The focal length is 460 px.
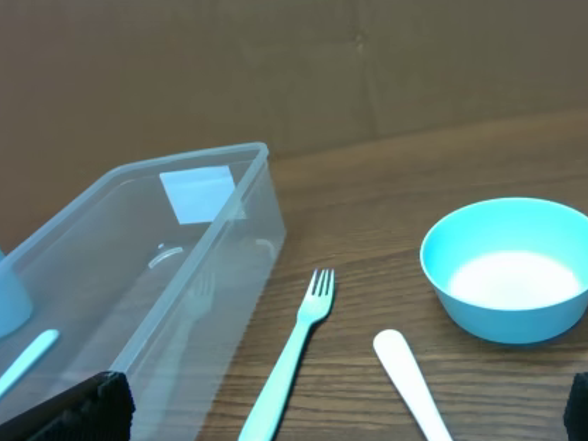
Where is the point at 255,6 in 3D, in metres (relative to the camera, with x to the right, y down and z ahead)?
(-0.045, -0.257, 0.563)

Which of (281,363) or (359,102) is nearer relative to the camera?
(281,363)

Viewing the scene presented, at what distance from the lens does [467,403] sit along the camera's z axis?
262mm

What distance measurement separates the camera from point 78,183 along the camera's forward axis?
2.562ft

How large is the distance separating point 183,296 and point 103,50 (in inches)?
19.32

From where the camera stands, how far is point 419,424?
0.254 metres

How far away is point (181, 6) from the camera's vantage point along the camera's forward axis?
0.584 m

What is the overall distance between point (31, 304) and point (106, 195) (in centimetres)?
12.5

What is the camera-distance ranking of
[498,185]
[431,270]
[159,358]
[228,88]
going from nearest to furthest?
[159,358], [431,270], [498,185], [228,88]

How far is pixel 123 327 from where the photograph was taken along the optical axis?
1.438 ft

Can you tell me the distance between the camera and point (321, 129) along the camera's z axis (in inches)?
24.77

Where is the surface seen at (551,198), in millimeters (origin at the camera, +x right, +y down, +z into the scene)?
(237, -20, 399)

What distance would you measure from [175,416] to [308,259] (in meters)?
0.200

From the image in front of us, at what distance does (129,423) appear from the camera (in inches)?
3.95

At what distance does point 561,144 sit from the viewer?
46.8 cm

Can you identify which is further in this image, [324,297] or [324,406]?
[324,297]

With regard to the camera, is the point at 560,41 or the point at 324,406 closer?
the point at 324,406

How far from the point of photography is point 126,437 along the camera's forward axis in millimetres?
98

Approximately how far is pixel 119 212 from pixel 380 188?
274 mm

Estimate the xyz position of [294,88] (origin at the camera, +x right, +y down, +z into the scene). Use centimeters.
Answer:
(0.3, -17.3, 60.7)

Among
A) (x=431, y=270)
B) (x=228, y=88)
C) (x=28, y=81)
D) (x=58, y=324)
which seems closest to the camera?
(x=431, y=270)

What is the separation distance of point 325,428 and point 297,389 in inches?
1.55

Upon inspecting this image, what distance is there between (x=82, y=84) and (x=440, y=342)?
608 mm
